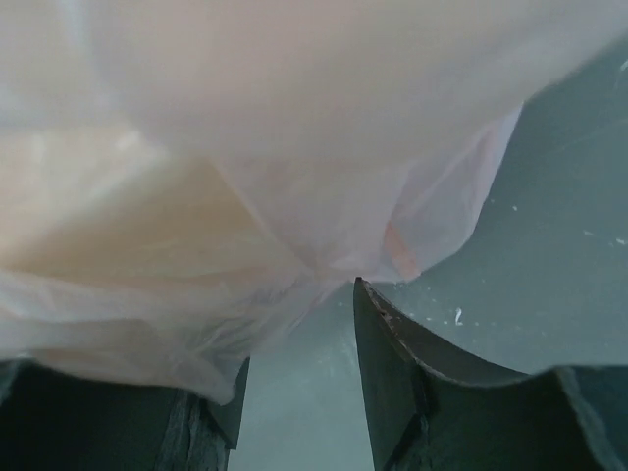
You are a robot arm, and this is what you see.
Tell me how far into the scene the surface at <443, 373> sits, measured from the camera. About 6.9cm.
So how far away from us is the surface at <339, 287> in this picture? About 28.7cm.
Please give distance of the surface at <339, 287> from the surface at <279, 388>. About 9.8cm.
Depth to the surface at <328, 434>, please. About 30.5cm.
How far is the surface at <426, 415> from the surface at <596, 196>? About 27.6cm.
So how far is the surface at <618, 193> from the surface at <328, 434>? About 27.6cm.
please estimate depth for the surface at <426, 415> About 6.1cm.
